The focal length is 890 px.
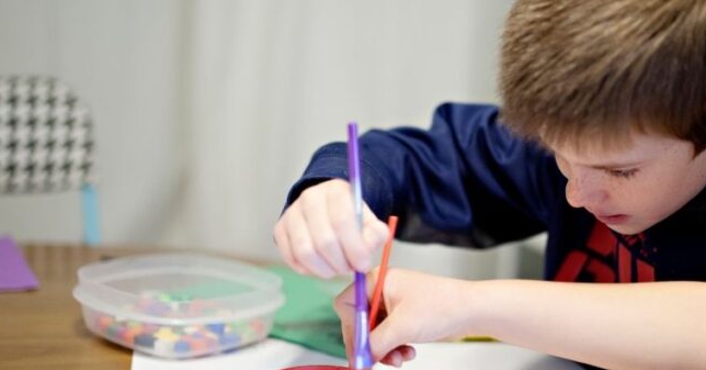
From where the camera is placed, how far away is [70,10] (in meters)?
1.84

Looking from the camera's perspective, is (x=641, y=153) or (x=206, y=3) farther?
(x=206, y=3)

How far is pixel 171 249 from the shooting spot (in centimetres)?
127

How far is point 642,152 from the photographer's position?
2.24ft

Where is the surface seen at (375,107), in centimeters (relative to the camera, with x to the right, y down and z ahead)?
(4, -15, 174)

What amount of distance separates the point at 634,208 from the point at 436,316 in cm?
19

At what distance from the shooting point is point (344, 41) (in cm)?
171

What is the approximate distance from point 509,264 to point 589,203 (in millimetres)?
1070

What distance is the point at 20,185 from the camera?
1.54 metres

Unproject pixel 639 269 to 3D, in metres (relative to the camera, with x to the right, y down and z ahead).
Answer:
(0.28, 0.08, 0.85)

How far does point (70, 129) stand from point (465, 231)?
78 centimetres

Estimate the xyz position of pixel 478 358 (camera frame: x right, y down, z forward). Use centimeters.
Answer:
(12, 17, 87)

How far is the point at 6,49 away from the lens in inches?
71.8

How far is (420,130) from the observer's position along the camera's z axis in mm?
1082

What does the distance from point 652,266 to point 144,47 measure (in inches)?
53.1

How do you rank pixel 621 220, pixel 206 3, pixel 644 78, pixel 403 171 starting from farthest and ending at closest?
pixel 206 3 > pixel 403 171 > pixel 621 220 > pixel 644 78

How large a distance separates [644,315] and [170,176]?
4.79 ft

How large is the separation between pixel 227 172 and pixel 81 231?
15.3 inches

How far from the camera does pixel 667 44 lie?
25.1 inches

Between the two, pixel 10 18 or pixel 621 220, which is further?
pixel 10 18

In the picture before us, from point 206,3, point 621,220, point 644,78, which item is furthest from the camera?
point 206,3

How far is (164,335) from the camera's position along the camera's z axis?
83 centimetres

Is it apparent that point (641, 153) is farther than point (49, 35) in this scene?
No
